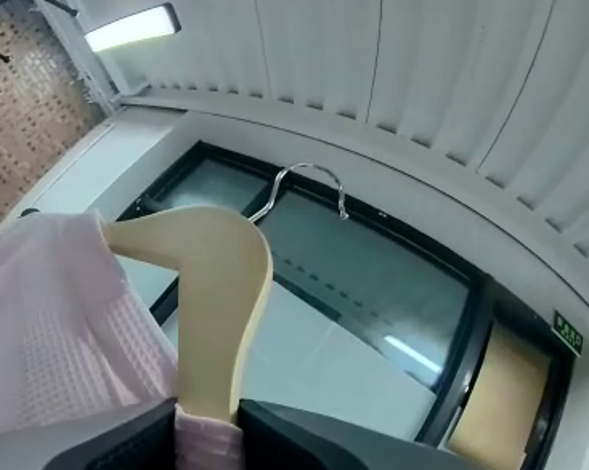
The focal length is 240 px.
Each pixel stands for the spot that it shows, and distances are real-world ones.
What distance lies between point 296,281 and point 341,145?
91.7cm

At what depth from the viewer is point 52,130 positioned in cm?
175.2

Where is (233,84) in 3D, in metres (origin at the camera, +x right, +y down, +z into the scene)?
(-0.427, -1.272, 1.884)

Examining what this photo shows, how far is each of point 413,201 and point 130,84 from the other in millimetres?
2835

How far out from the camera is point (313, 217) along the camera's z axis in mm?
1855

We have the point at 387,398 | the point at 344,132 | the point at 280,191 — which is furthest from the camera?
the point at 280,191

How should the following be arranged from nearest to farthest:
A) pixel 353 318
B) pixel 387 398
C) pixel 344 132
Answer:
pixel 387 398, pixel 353 318, pixel 344 132

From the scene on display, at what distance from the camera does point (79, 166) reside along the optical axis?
178.9 cm

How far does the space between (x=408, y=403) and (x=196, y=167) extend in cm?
242.3

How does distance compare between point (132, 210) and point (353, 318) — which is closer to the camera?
point (353, 318)

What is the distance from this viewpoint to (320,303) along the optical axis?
1447 mm

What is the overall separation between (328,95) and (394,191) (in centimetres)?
75.1

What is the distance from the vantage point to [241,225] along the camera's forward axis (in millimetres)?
119

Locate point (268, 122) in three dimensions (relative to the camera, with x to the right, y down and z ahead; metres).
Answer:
(-0.153, -0.818, 1.749)

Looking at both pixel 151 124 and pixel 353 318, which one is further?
pixel 151 124

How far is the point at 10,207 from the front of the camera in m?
1.503

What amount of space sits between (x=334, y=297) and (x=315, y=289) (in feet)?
0.415

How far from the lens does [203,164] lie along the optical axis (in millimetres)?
2210

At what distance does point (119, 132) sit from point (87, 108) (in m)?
0.679

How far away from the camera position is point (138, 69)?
2083mm

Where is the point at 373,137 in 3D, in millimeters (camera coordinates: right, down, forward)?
(514, -623, 1592)

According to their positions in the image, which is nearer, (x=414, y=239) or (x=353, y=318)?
(x=353, y=318)

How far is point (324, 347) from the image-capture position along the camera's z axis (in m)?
1.263
